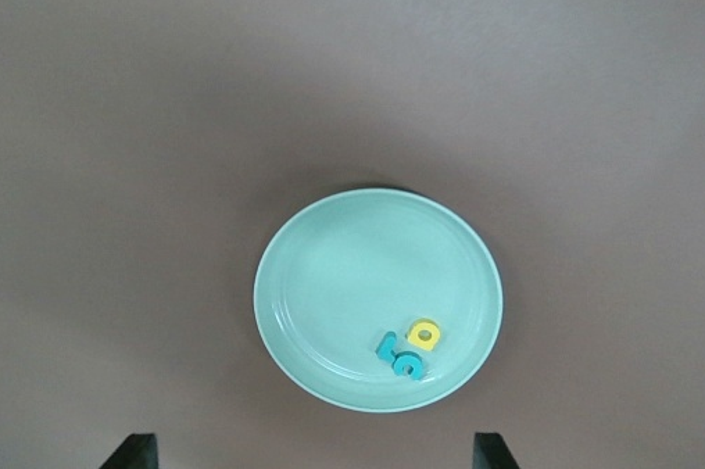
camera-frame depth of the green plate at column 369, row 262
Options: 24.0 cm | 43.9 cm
43.9 cm

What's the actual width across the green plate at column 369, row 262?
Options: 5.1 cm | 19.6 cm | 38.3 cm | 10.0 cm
19.6 cm

